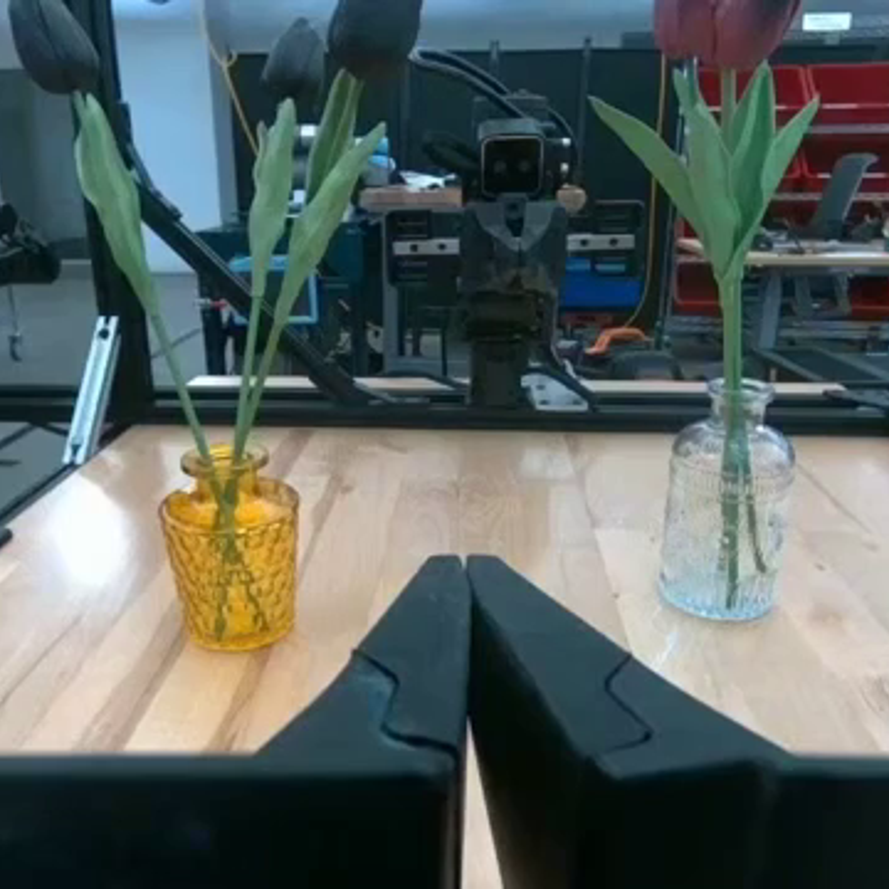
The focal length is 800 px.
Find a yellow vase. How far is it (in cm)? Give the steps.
Pixel: (230, 519)
Edge pixels: (229, 448), (229, 650)
Size in the image = 650 − 448 = 202 px
Physical size ≈ 10.5 cm
Depth = focal length × physical size ÷ size in the image = 800 × 10.5 ÷ 202 = 41.6 cm
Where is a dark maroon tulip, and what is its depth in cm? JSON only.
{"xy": [714, 35], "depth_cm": 36.5}
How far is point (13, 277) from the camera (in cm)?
80.5
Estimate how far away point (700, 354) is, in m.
3.876
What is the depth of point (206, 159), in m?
4.720
